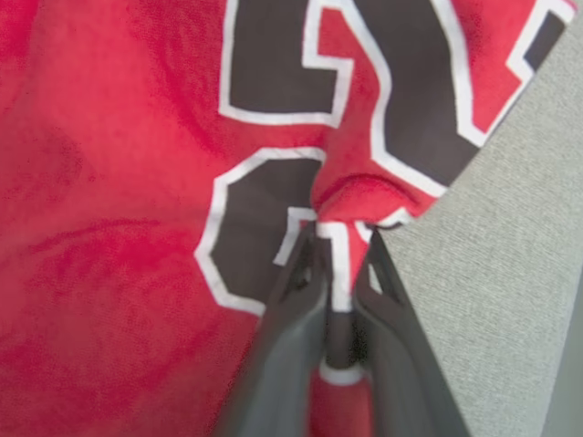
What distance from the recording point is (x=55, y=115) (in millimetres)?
101

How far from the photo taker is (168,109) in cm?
10.2

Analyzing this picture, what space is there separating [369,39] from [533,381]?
260mm

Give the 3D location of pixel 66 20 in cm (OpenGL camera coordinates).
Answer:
(-5.0, 4.4, -9.9)

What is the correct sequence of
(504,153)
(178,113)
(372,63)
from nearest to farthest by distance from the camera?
(372,63), (178,113), (504,153)

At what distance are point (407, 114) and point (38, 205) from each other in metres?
0.09

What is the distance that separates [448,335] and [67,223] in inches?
7.81

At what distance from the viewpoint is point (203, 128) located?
10.2 centimetres

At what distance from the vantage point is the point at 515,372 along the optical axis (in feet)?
0.85

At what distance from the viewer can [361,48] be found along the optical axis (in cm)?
8.3

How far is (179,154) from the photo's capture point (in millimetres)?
103

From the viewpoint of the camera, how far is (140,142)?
103 mm

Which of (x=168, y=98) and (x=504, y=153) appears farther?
(x=504, y=153)

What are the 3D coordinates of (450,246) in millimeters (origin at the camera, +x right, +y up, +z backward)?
(86, -15, -238)

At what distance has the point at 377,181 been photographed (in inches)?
3.48

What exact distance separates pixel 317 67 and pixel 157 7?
43mm

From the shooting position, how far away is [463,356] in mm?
243

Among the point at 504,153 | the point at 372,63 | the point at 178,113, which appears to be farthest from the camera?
the point at 504,153

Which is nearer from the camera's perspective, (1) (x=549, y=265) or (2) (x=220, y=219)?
(2) (x=220, y=219)

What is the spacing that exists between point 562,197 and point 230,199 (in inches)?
10.02

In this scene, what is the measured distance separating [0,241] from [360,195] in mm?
86

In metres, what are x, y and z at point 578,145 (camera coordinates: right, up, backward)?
(0.192, 0.049, -0.283)

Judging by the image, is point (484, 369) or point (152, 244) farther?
point (484, 369)
